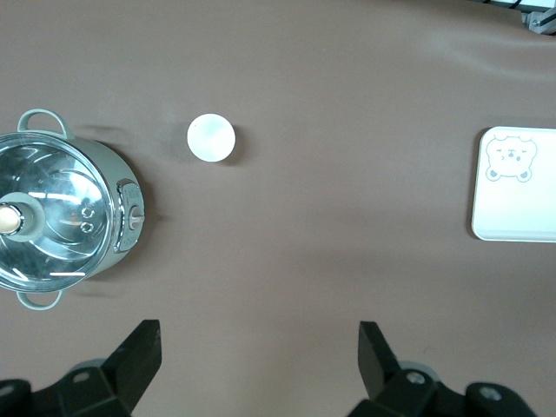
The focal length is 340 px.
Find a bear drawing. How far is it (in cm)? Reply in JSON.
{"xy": [510, 154], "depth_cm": 65.0}
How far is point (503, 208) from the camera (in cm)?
66.0
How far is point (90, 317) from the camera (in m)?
0.65
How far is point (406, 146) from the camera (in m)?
0.64
